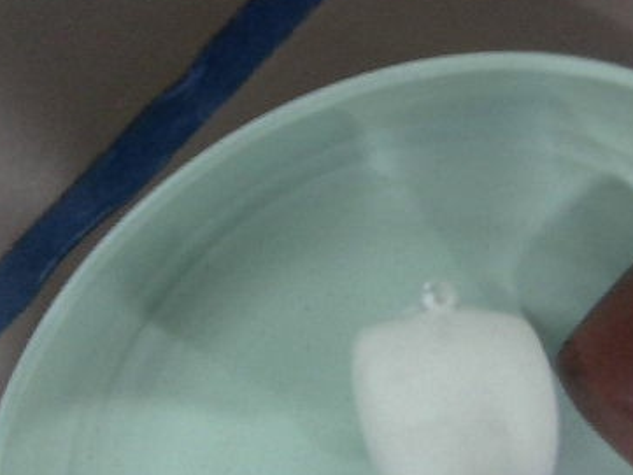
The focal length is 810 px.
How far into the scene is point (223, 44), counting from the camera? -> It's 6.3 inches away.
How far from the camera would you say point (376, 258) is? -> Around 6.8 inches.
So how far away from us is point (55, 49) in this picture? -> Its depth is about 6.1 inches.
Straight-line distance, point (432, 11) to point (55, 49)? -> About 2.9 inches.
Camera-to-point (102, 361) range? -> About 6.3 inches from the camera.
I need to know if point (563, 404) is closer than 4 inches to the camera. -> no
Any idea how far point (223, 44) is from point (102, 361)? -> Roughly 2.6 inches.
